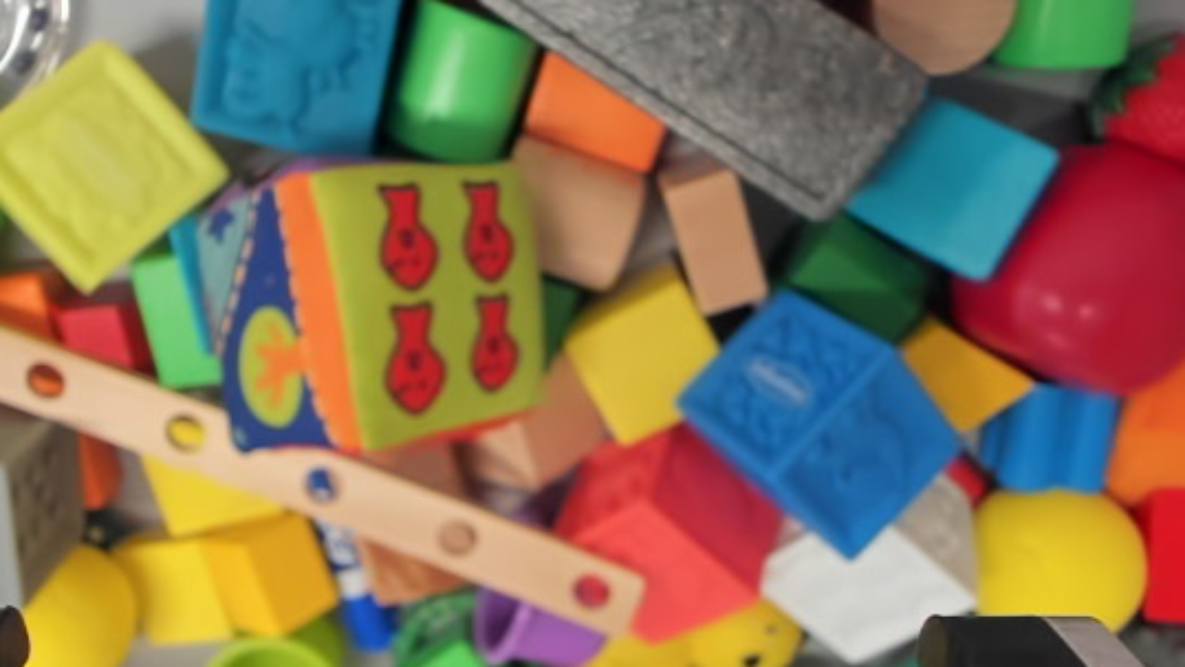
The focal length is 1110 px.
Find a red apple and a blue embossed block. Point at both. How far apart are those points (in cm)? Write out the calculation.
Red apple: pixel (1106, 269), depth ~ 33.3 cm
Blue embossed block: pixel (820, 412), depth ~ 33.1 cm
Difference in the image plane ~ 9.5 cm
Depth difference = 33.3 - 33.1 = 0.2 cm
Total distance = sqrt(difference in the image plane**2 + depth difference**2) = sqrt(9.5**2 + 0.2**2) = 9.5 cm
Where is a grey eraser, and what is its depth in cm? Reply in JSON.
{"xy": [701, 23], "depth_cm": 32.2}
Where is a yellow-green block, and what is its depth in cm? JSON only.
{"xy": [93, 161], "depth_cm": 34.0}
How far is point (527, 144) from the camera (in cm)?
36.7
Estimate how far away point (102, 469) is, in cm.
42.6
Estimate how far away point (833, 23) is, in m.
0.31
